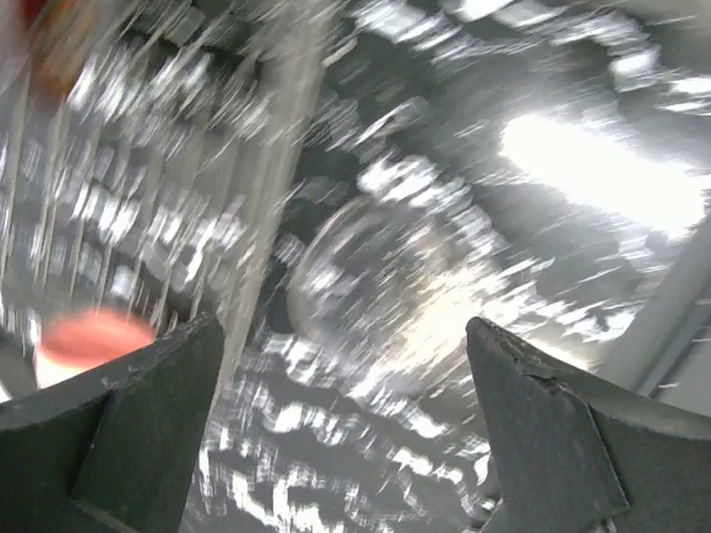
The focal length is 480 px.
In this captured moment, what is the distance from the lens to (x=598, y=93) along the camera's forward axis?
0.974 feet

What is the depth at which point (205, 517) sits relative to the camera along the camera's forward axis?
44.9 cm

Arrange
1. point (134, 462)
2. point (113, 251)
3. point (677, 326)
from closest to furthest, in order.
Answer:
1. point (134, 462)
2. point (677, 326)
3. point (113, 251)

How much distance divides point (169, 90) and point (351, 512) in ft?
1.243

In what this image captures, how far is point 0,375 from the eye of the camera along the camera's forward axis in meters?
0.467

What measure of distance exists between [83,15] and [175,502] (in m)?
0.420

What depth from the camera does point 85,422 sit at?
7.0cm

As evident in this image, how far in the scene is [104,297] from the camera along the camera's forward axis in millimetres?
434

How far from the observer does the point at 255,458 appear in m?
0.420

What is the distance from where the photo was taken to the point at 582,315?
0.324 m

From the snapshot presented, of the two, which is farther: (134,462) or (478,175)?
(478,175)

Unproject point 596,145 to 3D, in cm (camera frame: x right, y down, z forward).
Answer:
(15.3, -7.7, 30.3)

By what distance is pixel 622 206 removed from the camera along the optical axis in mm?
305

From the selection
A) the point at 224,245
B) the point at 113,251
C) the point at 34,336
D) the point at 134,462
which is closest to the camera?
the point at 134,462

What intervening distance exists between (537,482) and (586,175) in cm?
26.1

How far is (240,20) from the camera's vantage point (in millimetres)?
351

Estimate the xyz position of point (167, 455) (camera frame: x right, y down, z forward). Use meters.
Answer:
(-0.041, 0.041, 0.103)

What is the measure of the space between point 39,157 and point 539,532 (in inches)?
19.18

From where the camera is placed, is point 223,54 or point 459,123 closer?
point 459,123

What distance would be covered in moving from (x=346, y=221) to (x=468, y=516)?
9.82 inches

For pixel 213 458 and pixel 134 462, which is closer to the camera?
pixel 134 462

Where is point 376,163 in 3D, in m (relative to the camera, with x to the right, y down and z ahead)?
(0.015, -0.074, 0.343)

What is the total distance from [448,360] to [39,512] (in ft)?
1.034
